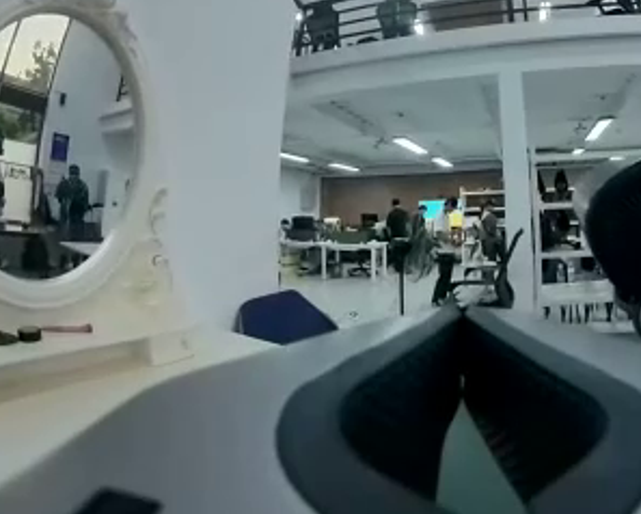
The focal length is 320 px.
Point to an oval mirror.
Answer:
(31, 160)

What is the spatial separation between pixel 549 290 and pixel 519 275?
47.8 centimetres

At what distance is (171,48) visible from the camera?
814mm

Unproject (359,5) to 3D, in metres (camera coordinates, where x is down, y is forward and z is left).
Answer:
(-2.743, 2.984, -0.229)

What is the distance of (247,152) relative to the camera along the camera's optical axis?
1.156m

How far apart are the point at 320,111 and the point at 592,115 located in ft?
10.947

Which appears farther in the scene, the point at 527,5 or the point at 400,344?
the point at 527,5

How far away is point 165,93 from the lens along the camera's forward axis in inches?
33.04

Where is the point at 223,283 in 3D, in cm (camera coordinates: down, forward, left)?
(9.0, 113.3, 30.7)

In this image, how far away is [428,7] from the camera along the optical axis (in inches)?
98.08

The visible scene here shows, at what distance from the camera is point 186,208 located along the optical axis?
0.975 metres

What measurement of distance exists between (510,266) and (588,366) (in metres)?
2.658

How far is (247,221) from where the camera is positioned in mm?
1202

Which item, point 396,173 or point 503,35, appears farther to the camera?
point 396,173

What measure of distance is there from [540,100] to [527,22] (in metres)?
1.013

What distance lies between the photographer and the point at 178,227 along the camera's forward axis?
3.151 feet

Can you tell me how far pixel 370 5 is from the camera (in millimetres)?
2842
